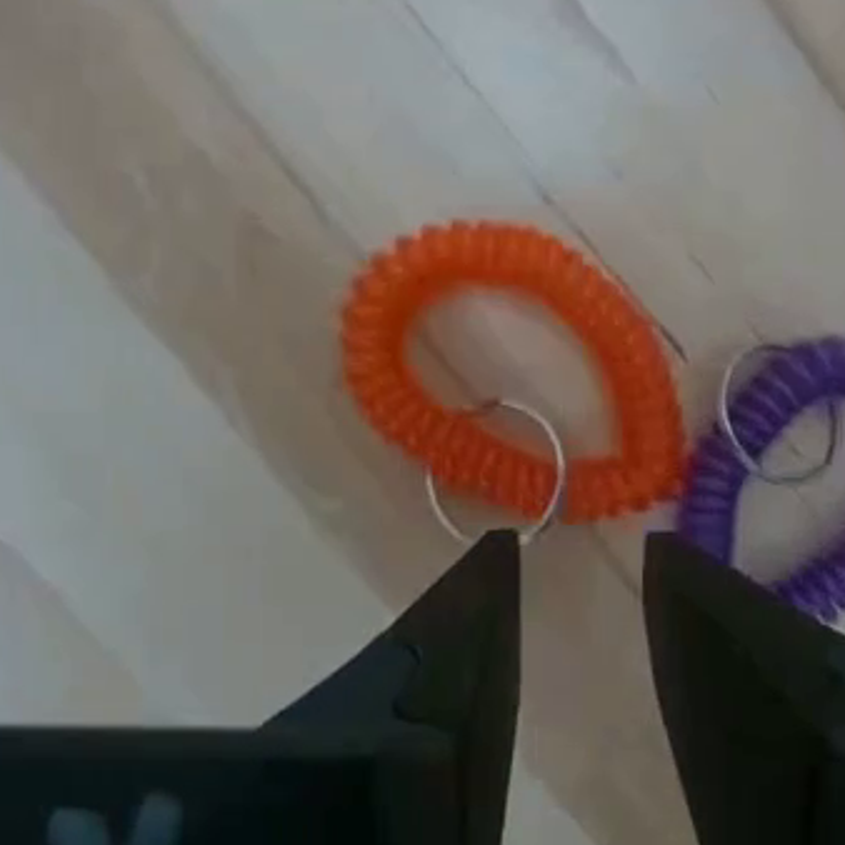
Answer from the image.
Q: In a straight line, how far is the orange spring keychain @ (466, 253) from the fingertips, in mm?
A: roughly 53 millimetres
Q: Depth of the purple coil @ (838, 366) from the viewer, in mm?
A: That's 133 millimetres.
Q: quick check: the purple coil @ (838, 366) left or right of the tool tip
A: Pretty sure it's right.
